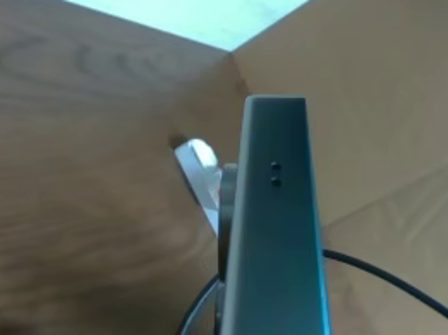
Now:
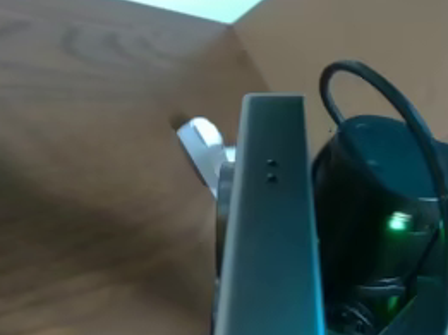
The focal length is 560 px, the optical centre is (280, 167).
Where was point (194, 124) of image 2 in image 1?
[192, 145]
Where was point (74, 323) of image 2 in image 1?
[70, 324]
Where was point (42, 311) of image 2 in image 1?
[41, 310]
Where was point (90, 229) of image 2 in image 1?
[89, 237]
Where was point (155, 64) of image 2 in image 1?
[158, 85]
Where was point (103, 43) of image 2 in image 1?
[112, 63]
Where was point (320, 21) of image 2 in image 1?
[317, 56]
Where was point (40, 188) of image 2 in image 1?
[46, 194]
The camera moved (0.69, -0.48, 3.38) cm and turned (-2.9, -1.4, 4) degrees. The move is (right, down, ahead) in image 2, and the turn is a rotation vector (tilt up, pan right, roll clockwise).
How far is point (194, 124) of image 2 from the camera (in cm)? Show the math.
Match in image 1: (192, 145)
Lens distortion: small
With the camera's turn undone = (192, 145) rotated by (2.9, 1.4, -4) degrees = (203, 122)
Shift in x = 203 − 194 = 9 px, too small to triangulate
Depth ≈ 71.5 cm
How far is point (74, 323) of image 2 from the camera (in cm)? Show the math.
Match in image 1: (70, 324)
Lens distortion: small
With the camera's turn undone = (70, 324) rotated by (2.9, 1.4, -4) degrees = (98, 306)
Shift in x = 98 − 74 = 24 px
Pixels from centre = 98 − 280 = -182 px
Depth = (focal length × move right − pixels from centre × move ahead) ÷ shift = (560 × 0.69 − (-182) × 3.38) ÷ 24 = (386.4 − (-615.16)) ÷ 24 = 1001.56 ÷ 24 = 41.7 cm
